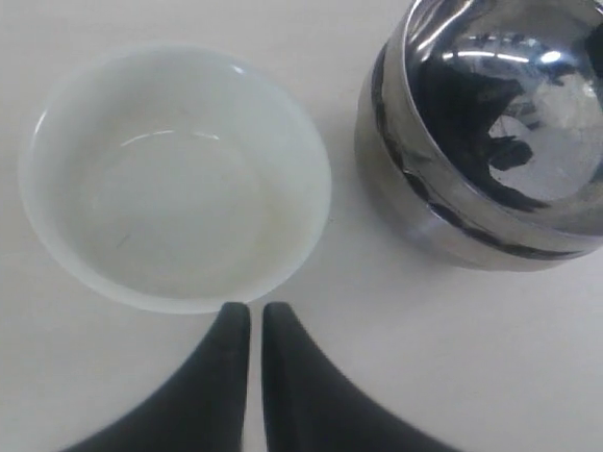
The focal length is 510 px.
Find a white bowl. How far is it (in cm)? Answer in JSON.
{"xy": [176, 177], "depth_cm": 26.0}
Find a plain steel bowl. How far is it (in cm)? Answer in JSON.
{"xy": [479, 130], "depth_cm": 25.8}
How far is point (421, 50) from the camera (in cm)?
26.1
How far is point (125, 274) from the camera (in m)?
0.233
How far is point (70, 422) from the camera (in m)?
0.214
